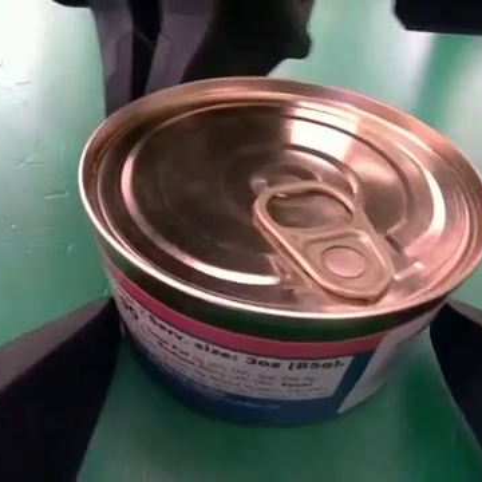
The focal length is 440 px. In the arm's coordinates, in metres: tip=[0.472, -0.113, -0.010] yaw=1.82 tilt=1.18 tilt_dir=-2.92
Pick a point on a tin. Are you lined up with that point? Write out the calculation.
Tin: at (288, 208)
Going straight down, the gripper lands at: (280, 320)
Gap right in the image ≈ -0.003 m
Gap up in the image ≈ 0.006 m
Image right, in the arm's axes = (cos(yaw), sin(yaw)) = (cos(1.82), sin(1.82)) = (-0.247, 0.969)
Image up, in the arm's axes = (-sin(yaw), cos(yaw)) = (-0.969, -0.247)
Move = gap right × image right + gap up × image up = -0.003 × (-0.247, 0.969) + 0.006 × (-0.969, -0.247) = (-0.005, -0.004) m
New position = tip + move = (0.472, -0.113) + (-0.005, -0.004) = (0.467, -0.117) m
Distance to move = √((-0.005)² + (-0.004)²) = 0.006 m
Lined up (within 0.02 m)? 0.006 < 0.02, so yes
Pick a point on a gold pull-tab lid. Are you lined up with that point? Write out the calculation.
Gold pull-tab lid: at (339, 252)
Going straight down, the gripper lands at: (280, 320)
Gap right in the image ≈ 0.006 m
Gap up in the image ≈ -0.009 m (measured parallel to the ground, though from here the point appears above the landing spot)
Image right, in the arm's axes = (cos(yaw), sin(yaw)) = (cos(1.82), sin(1.82)) = (-0.247, 0.969)
Image up, in the arm's axes = (-sin(yaw), cos(yaw)) = (-0.969, -0.247)
Move = gap right × image right + gap up × image up = 0.006 × (-0.247, 0.969) + (-0.009) × (-0.969, -0.247) = (0.007, 0.008) m
New position = tip + move = (0.472, -0.113) + (0.007, 0.008) = (0.479, -0.105) m
Distance to move = √(0.007² + 0.008²) = 0.011 m
Lined up (within 0.02 m)? 0.011 < 0.02, so yes
